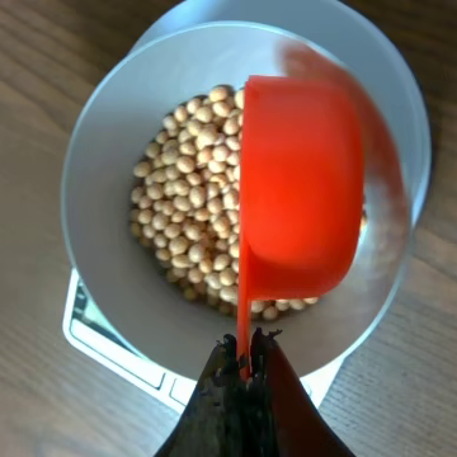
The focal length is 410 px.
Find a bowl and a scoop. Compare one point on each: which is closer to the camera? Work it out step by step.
Bowl: pixel (215, 52), depth ≈ 13.9 cm
Scoop: pixel (302, 144), depth ≈ 9.5 cm
Comparison: 9.5 < 13.9
Closer to the camera: scoop
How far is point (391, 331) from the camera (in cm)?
20.2
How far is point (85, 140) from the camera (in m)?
0.148
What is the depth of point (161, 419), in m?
0.256
